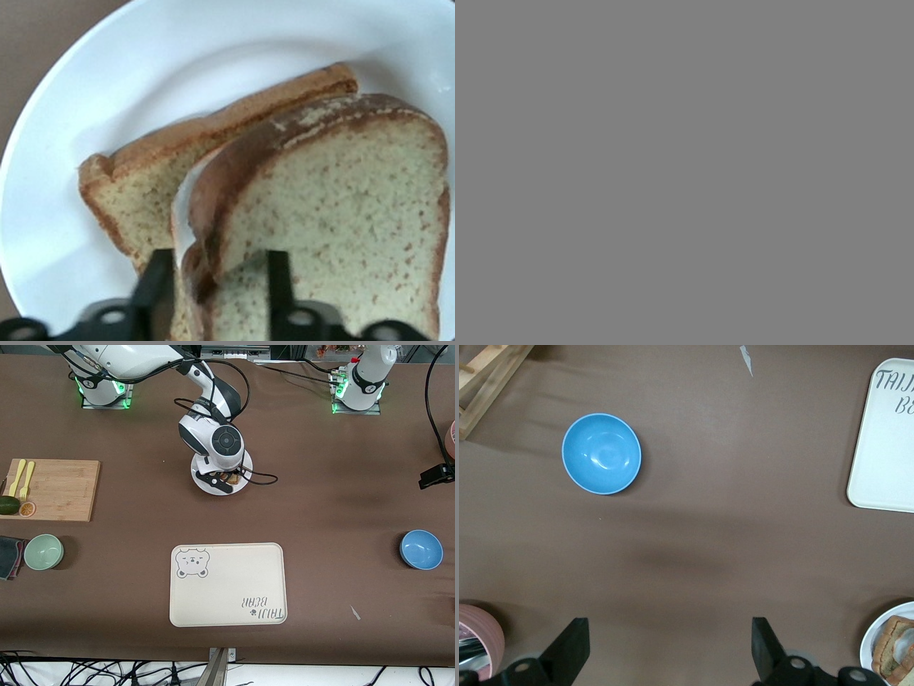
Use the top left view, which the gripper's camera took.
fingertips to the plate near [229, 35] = 8.7 cm.
